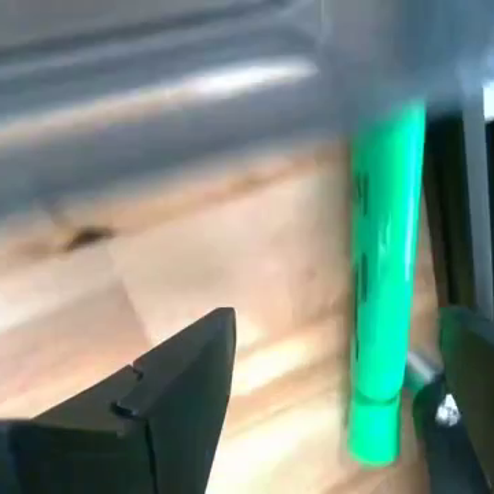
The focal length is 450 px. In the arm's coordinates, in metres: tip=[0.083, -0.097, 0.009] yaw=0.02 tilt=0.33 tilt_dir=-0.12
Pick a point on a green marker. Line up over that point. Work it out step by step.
Green marker: pixel (382, 275)
Where the gripper would land: (309, 277)
Error right in the picture ≈ 0.015 m
Error up in the picture ≈ 0.006 m
Picture right, in the arm's axes = (cos(yaw), sin(yaw)) = (cos(0.02), sin(0.02)) = (1.000, 0.020)
Picture up, in the arm's axes = (-sin(yaw), cos(yaw)) = (-0.020, 1.000)
Move = error right × picture right + error up × picture up = 0.015 × (1.000, 0.020) + 0.006 × (-0.020, 1.000) = (0.015, 0.006) m
Target = tip + move = (0.083, -0.097) + (0.015, 0.006) = (0.098, -0.091) m
Length of the move = √(0.015² + 0.006²) = 0.016 m
Lined up before moving (within 0.02 m)? 0.016 < 0.02, so yes
